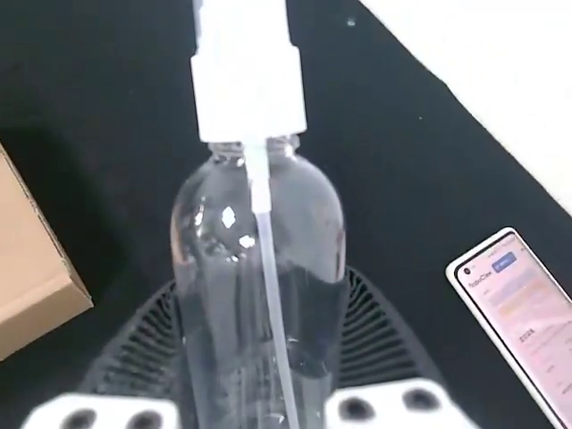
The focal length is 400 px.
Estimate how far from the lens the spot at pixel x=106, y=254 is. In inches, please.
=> 9.9in
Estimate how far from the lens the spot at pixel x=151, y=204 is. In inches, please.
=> 10.5in
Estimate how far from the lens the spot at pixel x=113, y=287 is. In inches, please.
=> 9.6in
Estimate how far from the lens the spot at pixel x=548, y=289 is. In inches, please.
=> 11.8in
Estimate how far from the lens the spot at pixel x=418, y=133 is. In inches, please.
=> 13.2in
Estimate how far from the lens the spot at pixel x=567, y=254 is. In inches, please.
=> 12.5in
